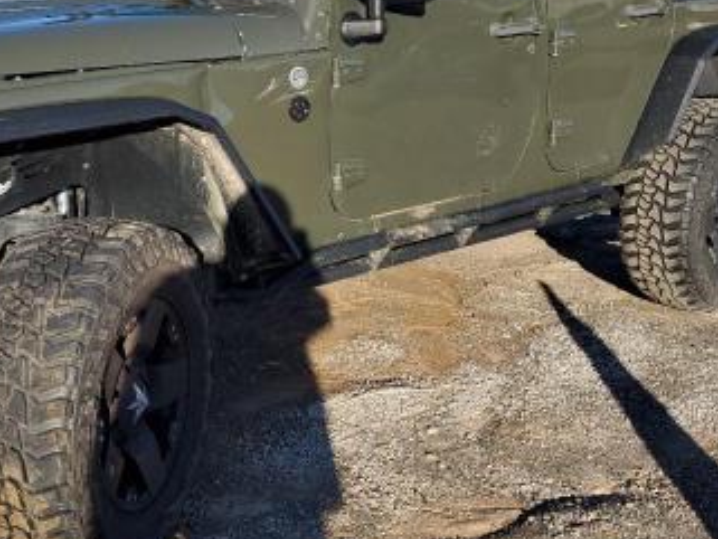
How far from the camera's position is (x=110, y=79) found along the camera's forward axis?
308 cm

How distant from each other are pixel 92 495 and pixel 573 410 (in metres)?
2.00

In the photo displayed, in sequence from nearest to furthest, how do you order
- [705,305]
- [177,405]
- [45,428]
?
[45,428], [177,405], [705,305]

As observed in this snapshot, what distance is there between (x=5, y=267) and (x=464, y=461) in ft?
5.56

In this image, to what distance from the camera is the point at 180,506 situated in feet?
10.6

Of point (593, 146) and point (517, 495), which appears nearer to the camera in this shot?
point (517, 495)

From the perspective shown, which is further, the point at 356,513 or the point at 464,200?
the point at 464,200

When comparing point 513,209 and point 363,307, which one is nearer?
point 513,209

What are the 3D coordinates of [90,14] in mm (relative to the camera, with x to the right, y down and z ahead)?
(-813, -772, 3311)

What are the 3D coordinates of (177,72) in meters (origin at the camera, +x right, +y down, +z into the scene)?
(-0.53, -0.57, 3.22)

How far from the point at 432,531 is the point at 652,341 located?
1906 millimetres

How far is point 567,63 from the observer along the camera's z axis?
173 inches

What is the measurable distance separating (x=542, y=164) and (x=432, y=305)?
45.1 inches

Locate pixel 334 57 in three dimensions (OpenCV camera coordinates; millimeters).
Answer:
(-79, -683, 3582)

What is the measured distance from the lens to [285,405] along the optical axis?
4.23 m

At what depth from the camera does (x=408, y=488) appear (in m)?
3.62

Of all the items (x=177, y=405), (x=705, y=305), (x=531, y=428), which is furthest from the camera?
(x=705, y=305)

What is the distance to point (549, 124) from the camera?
441 centimetres

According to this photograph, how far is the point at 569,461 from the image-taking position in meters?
3.82

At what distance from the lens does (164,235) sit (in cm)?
311

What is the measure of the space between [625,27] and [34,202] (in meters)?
2.57

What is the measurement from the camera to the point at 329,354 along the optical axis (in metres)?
4.75

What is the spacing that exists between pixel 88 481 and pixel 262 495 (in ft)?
2.91
